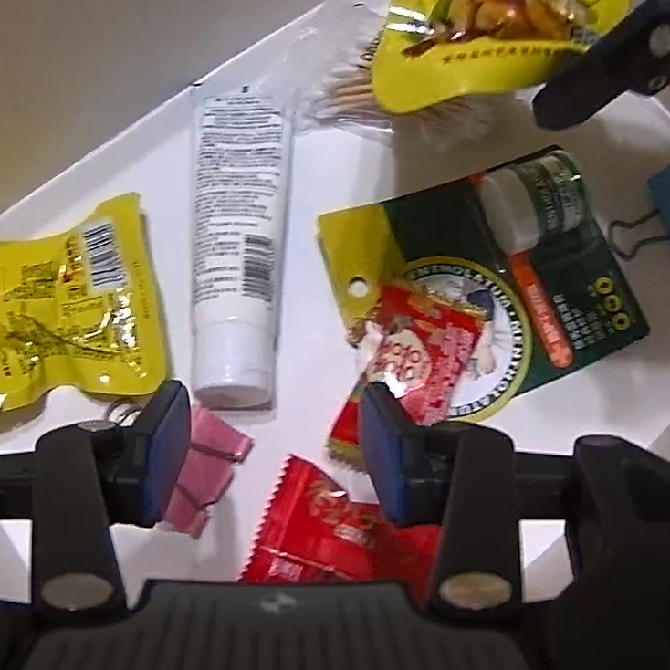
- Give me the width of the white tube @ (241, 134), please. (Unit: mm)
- 32 millimetres
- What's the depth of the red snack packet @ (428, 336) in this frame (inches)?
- 9.4 inches from the camera.
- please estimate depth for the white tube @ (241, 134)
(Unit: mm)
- Roughly 273 millimetres.
